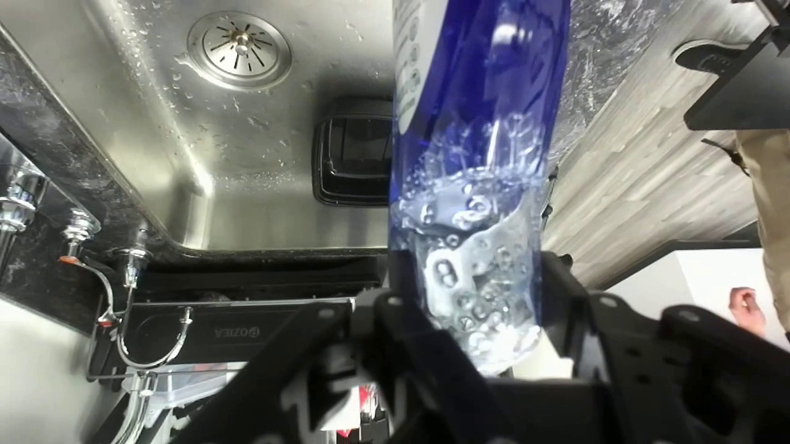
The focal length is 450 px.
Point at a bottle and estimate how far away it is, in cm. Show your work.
Pixel: (481, 48)
Edge pixels: (391, 184), (542, 187)
Apparent size = sqrt((542 - 391)**2 + (187 - 184)**2) = 151 px
Physical size ~ 5.4 cm
Depth = focal length * physical size / apparent size = 450 * 5.4 / 151 = 16.1 cm
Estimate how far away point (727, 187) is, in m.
2.528
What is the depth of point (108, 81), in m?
0.474
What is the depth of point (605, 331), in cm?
10.5
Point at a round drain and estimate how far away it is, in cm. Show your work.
Pixel: (239, 51)
Edge pixels: (189, 50), (289, 50)
Apparent size = 289 - 189 = 100 px
Physical size ~ 11.3 cm
Depth = focal length * physical size / apparent size = 450 * 11.3 / 100 = 50.9 cm
